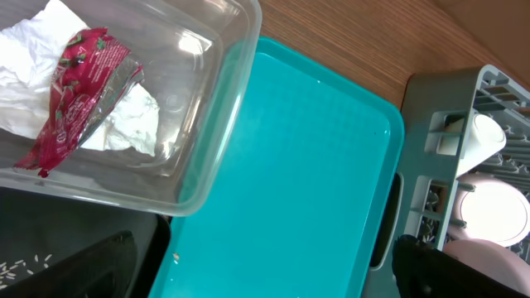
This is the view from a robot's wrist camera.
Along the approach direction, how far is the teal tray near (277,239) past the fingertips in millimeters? Estimated 198 millimetres.
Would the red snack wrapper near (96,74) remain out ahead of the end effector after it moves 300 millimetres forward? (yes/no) No.
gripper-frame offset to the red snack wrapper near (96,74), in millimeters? Go 134 millimetres to the left, 33 millimetres up and 145 millimetres forward.
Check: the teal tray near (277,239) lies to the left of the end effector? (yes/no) No.
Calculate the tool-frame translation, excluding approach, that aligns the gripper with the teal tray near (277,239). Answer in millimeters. In the tool frame, pointing the fingers straight at the teal tray near (277,239) calls for a shift of 14 millimetres to the right and 193 millimetres down.
